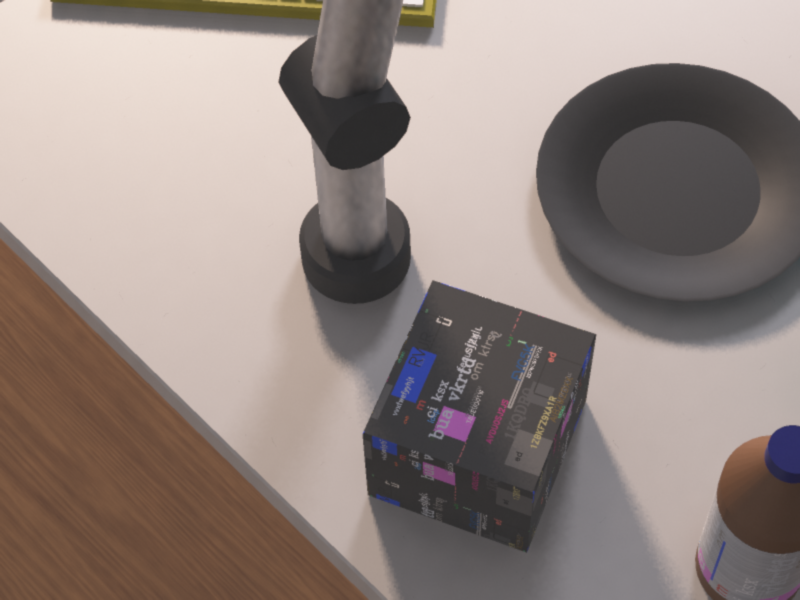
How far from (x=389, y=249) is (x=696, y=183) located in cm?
23.5

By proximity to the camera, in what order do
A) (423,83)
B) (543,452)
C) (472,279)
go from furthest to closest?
(423,83), (472,279), (543,452)

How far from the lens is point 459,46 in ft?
4.41

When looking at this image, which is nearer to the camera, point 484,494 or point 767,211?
point 484,494

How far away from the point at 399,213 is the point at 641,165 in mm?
188

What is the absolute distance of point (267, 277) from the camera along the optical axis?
1.24m

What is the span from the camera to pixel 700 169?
1.28 metres

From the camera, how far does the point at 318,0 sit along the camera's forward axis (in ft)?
4.44

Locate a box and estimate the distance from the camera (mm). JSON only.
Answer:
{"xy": [478, 414], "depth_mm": 1081}

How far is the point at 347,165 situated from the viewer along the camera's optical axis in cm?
108.7

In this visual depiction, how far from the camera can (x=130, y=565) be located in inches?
81.49

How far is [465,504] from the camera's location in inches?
43.52

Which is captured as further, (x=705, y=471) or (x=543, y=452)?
(x=705, y=471)

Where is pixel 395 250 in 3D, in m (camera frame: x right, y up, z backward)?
(-0.003, 0.034, -1.211)

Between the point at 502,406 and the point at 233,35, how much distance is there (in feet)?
1.41

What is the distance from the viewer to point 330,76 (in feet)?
3.43

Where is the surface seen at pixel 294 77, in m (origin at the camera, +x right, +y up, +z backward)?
(-0.065, 0.136, -1.077)

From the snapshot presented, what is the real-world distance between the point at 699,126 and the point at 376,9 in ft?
1.26
